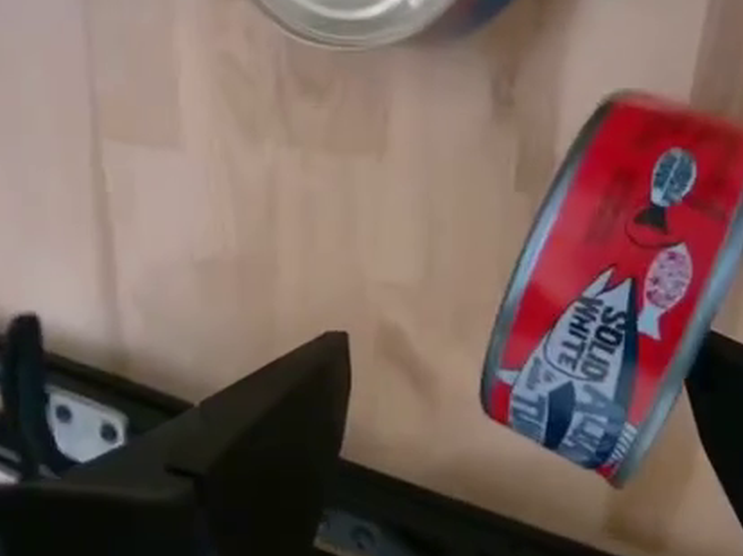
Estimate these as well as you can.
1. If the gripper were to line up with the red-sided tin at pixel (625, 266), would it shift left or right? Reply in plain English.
For alignment with the red-sided tin at pixel (625, 266), the direction of travel is right.
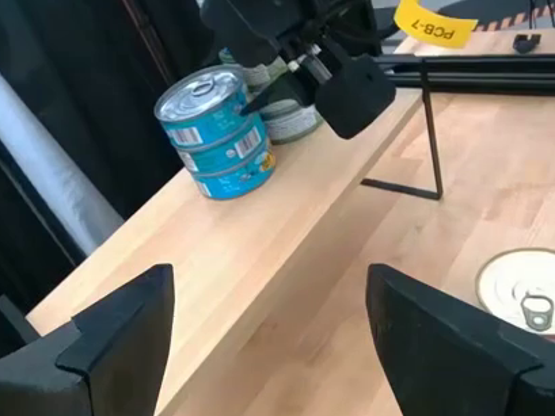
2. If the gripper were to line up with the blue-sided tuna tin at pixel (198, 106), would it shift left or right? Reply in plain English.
For alignment with the blue-sided tuna tin at pixel (198, 106), the direction of travel is left.
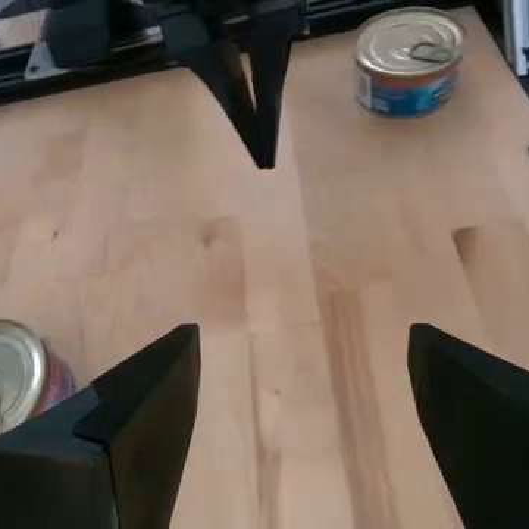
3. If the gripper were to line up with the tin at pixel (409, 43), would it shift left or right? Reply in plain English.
For alignment with the tin at pixel (409, 43), the direction of travel is right.
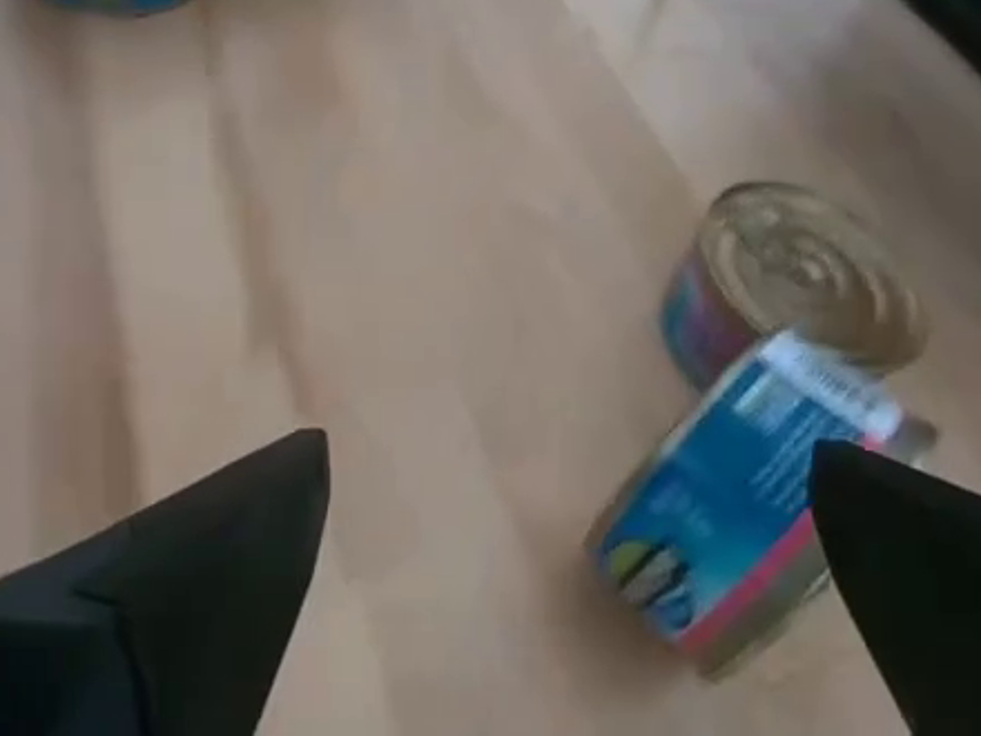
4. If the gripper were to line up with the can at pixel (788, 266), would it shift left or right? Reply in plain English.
For alignment with the can at pixel (788, 266), the direction of travel is right.
